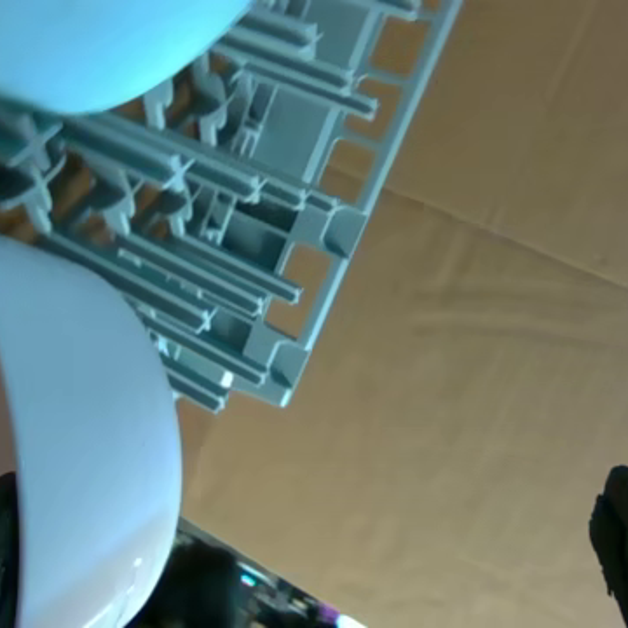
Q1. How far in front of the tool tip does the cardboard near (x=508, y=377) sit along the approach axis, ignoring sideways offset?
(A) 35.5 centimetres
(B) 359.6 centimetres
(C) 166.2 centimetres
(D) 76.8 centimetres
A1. A

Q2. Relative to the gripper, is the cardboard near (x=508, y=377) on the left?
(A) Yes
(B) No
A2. B

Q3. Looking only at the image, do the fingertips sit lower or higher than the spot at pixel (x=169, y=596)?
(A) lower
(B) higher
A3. B

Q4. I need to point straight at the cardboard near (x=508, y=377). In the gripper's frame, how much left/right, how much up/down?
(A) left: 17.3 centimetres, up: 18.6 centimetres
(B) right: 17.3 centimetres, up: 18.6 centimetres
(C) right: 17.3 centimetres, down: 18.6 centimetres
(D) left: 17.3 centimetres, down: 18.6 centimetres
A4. C

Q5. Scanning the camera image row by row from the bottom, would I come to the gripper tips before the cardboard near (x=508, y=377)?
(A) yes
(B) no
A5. A

